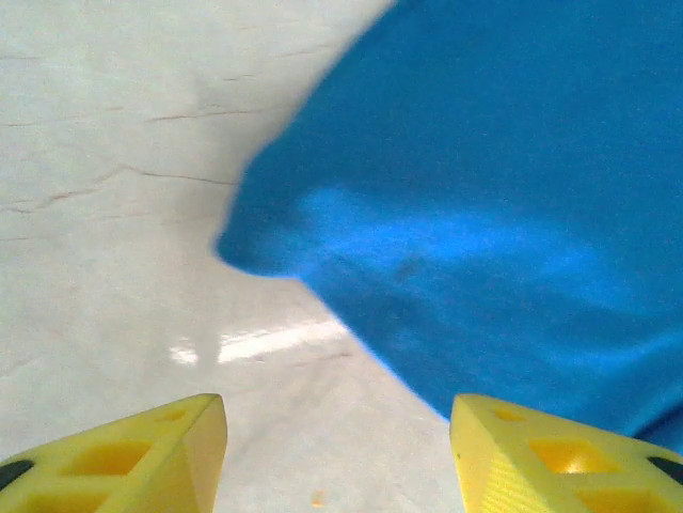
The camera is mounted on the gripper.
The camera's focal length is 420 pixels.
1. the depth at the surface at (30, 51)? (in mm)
Close to 117 mm.
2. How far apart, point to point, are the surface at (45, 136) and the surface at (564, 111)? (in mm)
~174 mm
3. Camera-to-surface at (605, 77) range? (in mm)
About 151 mm from the camera.
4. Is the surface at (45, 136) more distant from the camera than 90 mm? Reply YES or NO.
YES
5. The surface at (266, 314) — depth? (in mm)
It's 154 mm away.
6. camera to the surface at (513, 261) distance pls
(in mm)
166 mm, roughly.
